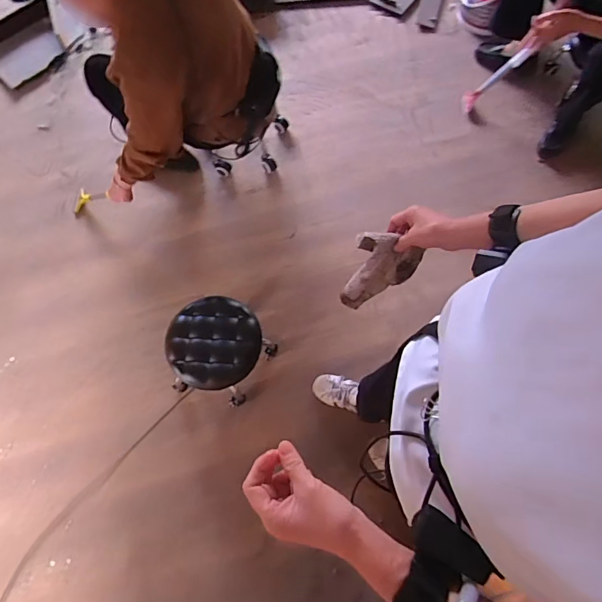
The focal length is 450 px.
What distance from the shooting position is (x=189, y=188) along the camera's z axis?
1508 mm

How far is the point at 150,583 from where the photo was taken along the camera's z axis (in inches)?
44.65

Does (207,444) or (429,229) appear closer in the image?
(429,229)

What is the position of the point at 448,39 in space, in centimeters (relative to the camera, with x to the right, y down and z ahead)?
(56.9, -101.0, 173.3)

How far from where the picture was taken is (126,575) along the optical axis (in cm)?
113.6

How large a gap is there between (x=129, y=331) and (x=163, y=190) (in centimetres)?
48.5

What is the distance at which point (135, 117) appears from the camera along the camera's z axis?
3.774ft

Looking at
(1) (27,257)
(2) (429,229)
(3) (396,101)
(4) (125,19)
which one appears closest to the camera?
(2) (429,229)

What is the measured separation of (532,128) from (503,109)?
4.83 inches

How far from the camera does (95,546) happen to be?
1155mm

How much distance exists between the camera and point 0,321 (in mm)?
1399

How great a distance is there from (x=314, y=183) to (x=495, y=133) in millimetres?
681

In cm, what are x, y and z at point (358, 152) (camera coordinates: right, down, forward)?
(20.0, -52.1, 157.3)

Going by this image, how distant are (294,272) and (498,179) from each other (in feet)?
2.509

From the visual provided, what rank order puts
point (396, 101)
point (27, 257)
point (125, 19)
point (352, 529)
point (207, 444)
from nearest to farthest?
point (352, 529) → point (125, 19) → point (207, 444) → point (27, 257) → point (396, 101)

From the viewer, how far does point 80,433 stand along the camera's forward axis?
126.2 centimetres

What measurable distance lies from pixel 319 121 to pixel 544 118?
31.72 inches

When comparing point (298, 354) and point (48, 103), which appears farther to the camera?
point (48, 103)

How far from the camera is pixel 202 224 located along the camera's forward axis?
1.427 metres

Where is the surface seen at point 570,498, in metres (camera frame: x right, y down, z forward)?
(0.147, 0.108, 0.246)

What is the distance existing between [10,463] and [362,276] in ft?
3.680

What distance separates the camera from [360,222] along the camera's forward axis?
4.971 feet
